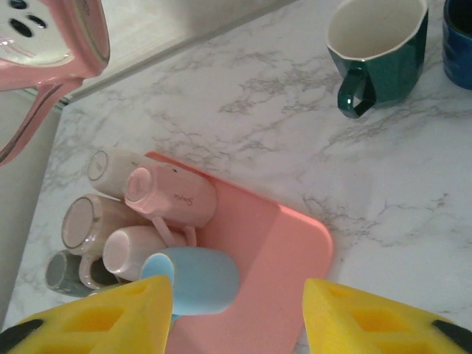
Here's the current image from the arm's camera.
[request] If this photo were mirrored horizontally, would the handle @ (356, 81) appear to the left or right of the pink mug @ (54, 43)?
[reply] Left
[request] If the frame were rotated by one half-turn, where would the pink mug @ (54, 43) sit relative to the handle, left or right?
[reply] Right
[request] If your eyes travel down the frame, which of the light blue mug @ (203, 274) or the handle is the final one they meet?
[reply] The light blue mug
[request] Treating the image as a 2D array with row 0 at the bottom, is the handle in a lower-numbered row than the light blue mug @ (203, 274)?
[reply] No
[request] If the gripper traveled in a straight line from the camera to each object, which trip would be shorter, the pink mug @ (54, 43) or the light blue mug @ (203, 274)?
[reply] The pink mug
